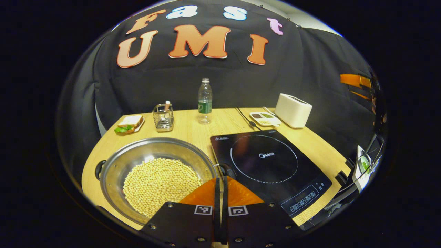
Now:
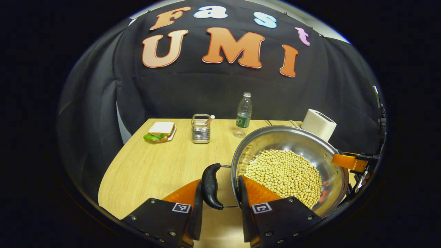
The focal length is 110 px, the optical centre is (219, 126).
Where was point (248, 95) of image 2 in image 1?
[207, 80]
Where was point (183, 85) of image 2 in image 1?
[153, 81]
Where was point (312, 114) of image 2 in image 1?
[284, 98]
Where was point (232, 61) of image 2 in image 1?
[197, 53]
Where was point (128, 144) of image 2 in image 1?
[102, 139]
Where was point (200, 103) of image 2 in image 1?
[168, 96]
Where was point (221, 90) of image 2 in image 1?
[187, 82]
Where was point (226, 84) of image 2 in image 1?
[192, 75]
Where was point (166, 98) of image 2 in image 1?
[138, 94]
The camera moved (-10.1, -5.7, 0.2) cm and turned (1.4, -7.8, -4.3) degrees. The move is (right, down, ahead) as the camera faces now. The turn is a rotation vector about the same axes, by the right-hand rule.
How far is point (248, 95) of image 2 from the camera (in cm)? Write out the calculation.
In image 1: (207, 80)
Lens distortion: too large to triangulate
Depth ≈ 43.4 cm
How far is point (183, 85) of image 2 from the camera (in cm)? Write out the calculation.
In image 1: (153, 81)
Lens distortion: too large to triangulate
Depth ≈ 61.6 cm
